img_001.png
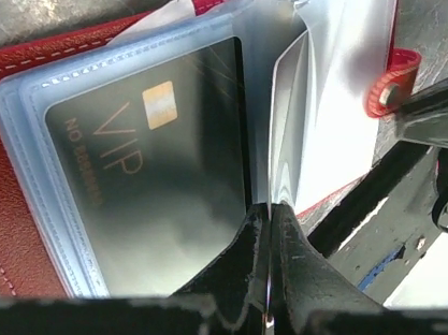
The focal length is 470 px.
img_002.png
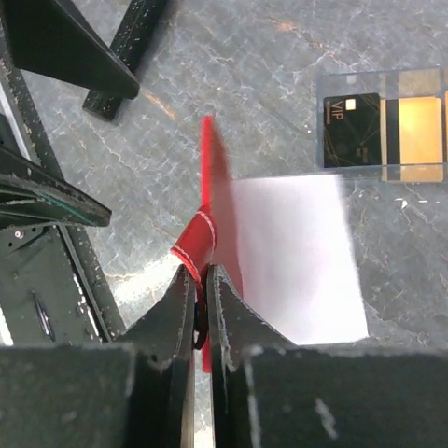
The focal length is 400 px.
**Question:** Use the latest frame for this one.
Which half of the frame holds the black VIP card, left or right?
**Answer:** Right.

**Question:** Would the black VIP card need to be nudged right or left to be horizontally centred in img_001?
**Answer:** Right.

